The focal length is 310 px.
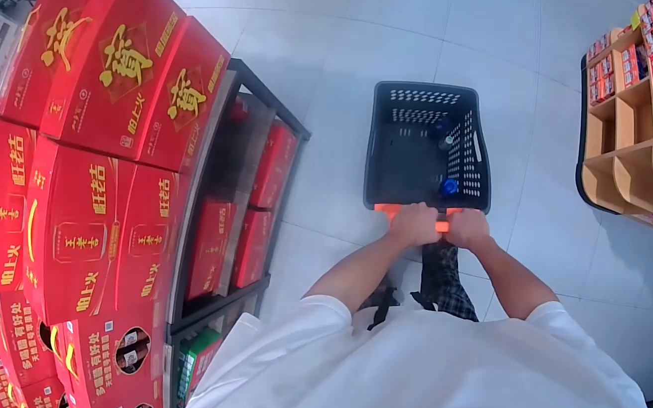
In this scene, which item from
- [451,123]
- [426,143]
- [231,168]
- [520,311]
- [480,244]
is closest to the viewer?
[520,311]

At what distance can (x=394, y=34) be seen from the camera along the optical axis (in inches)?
58.88

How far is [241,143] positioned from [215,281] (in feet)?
1.659

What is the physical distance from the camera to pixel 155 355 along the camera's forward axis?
717 mm

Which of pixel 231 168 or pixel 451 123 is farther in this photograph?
pixel 451 123

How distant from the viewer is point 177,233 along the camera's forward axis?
73.7cm

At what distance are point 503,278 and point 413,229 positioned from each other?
0.213 meters

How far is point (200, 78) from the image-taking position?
65.8 cm

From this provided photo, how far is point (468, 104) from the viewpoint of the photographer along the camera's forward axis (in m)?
0.998

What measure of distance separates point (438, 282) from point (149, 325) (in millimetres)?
845

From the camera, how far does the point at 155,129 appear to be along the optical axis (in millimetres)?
568

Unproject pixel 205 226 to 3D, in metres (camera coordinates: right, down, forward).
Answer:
(-0.376, 0.073, 0.903)

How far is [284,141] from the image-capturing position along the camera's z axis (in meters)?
1.276

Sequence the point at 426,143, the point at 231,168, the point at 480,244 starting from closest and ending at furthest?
the point at 480,244 → the point at 231,168 → the point at 426,143

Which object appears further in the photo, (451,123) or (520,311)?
(451,123)

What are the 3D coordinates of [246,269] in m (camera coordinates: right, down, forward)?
(-0.336, 0.273, 1.241)

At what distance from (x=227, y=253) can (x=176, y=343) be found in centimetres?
39.4

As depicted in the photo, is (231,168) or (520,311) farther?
(231,168)

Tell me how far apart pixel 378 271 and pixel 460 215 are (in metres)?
0.242

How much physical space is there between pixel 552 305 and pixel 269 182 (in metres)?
1.111

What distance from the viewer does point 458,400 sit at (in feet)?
0.659

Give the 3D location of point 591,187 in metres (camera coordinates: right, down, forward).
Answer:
(1.360, -0.060, 1.162)

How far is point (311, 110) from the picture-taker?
1.593 metres
